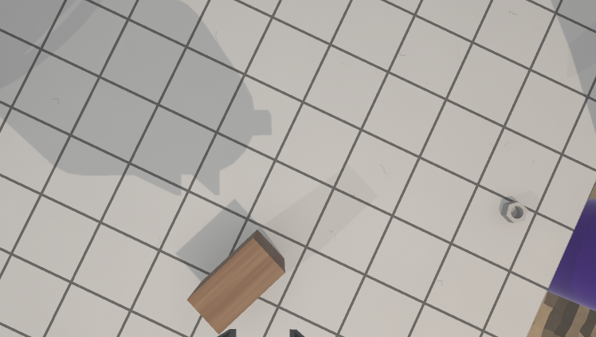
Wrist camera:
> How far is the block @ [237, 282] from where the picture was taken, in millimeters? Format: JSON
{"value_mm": 218}
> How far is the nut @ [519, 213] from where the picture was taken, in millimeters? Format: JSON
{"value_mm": 263}
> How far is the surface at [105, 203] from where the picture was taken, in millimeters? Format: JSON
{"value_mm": 254}
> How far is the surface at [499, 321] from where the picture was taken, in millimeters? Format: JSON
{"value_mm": 264}
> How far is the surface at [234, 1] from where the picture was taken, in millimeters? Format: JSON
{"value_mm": 263}
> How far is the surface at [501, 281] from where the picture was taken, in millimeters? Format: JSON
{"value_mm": 265}
